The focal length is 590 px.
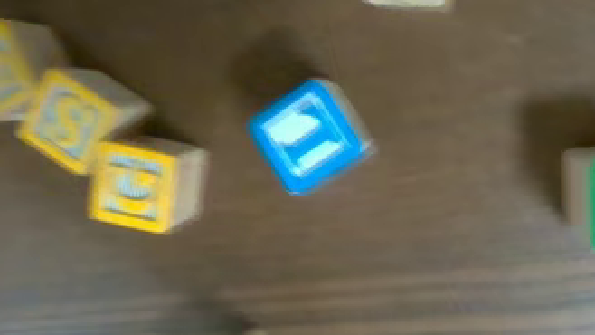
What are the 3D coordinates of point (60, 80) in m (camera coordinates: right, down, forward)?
(-0.087, -0.032, 0.221)

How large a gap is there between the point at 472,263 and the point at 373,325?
48mm

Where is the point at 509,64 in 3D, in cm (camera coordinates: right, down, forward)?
(7.9, -3.8, 21.5)

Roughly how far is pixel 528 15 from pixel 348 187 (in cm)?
9.3

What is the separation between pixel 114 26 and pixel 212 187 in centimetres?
7.8

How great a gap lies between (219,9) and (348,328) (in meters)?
0.139

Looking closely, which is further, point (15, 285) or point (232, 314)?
point (15, 285)

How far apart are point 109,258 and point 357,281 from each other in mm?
110

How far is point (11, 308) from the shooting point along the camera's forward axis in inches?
10.89

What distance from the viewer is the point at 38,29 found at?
0.242m

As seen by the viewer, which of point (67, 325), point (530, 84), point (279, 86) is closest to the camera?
point (530, 84)

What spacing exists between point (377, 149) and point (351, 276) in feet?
0.173

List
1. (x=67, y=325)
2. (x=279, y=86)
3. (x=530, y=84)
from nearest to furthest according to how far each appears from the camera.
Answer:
(x=530, y=84), (x=279, y=86), (x=67, y=325)

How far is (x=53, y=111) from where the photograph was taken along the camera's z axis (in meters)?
0.223

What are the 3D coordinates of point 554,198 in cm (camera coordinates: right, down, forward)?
(9.7, 1.2, 21.7)

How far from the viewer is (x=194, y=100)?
0.243m

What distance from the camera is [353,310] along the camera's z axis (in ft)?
0.786

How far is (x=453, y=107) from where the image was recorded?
8.71 inches

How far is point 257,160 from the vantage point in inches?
9.48

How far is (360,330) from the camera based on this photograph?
0.240m

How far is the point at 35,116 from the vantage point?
225mm

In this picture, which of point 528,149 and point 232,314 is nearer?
point 528,149

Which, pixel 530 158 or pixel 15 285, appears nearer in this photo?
pixel 530 158
